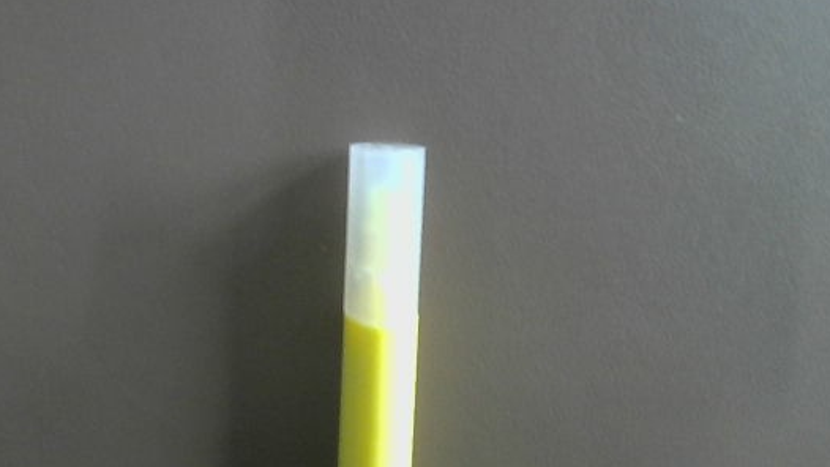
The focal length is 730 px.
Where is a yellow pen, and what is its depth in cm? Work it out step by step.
Location: (387, 171)
Opposite edges: (344, 343), (415, 346)
Size in pixels = sqrt((415 - 344)**2 + (346 - 343)**2) = 71 px
Actual size ~ 1.5 cm
Distance = focal length * actual size / size in pixels = 730 * 1.5 / 71 = 15.4 cm
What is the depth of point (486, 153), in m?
0.16
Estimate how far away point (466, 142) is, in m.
0.16
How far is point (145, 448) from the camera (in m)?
0.16
